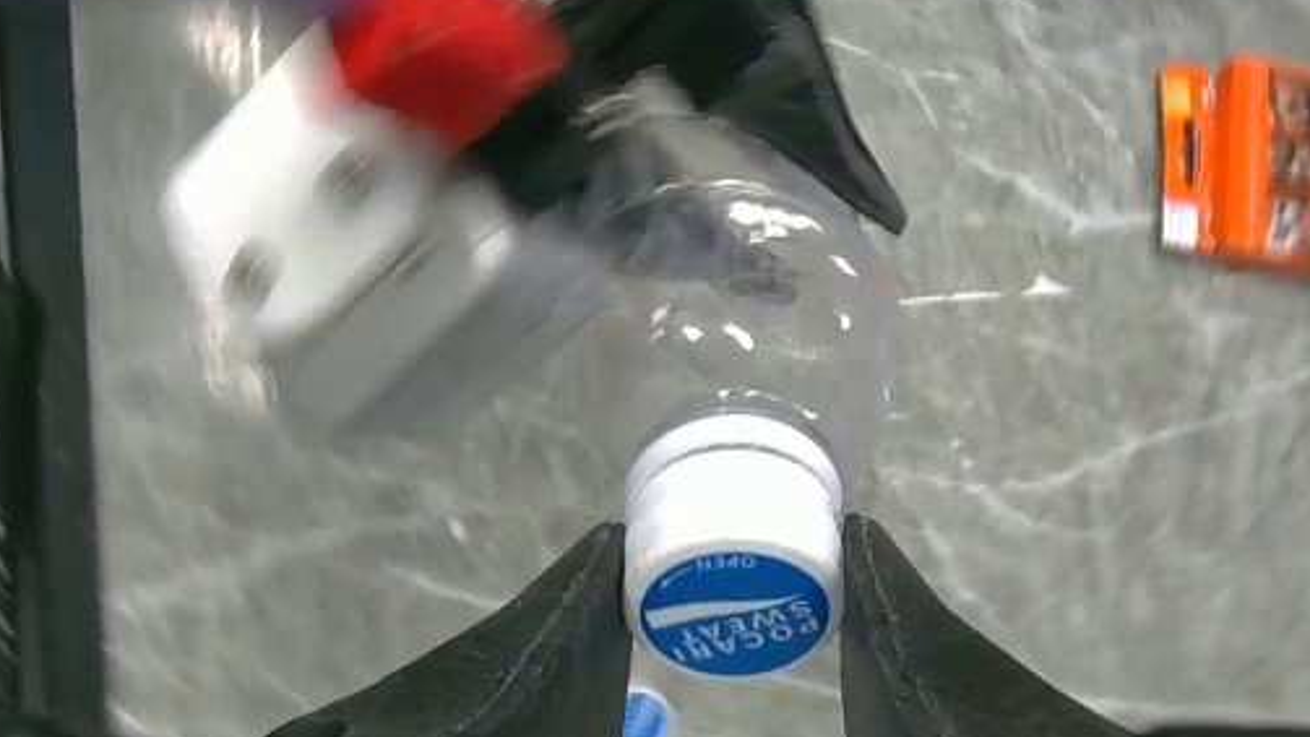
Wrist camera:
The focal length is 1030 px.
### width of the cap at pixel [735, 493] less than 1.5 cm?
No.

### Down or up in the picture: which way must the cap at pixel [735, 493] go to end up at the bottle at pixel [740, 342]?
Up.

